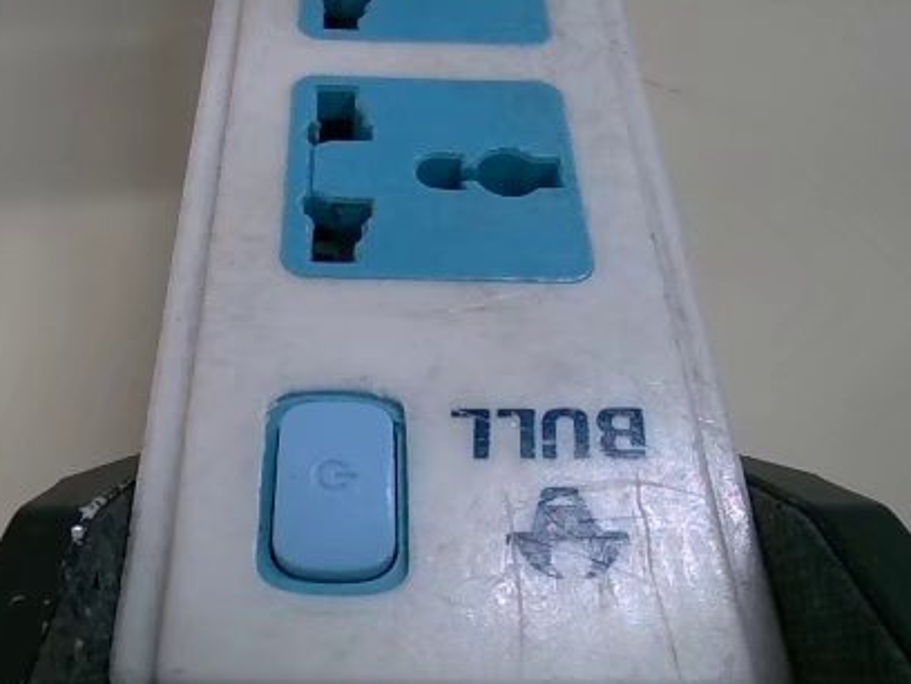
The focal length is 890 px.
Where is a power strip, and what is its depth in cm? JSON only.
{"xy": [443, 546], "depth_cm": 7.7}
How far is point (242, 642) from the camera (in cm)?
7.2
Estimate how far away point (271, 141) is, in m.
0.105
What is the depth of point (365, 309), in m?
0.091
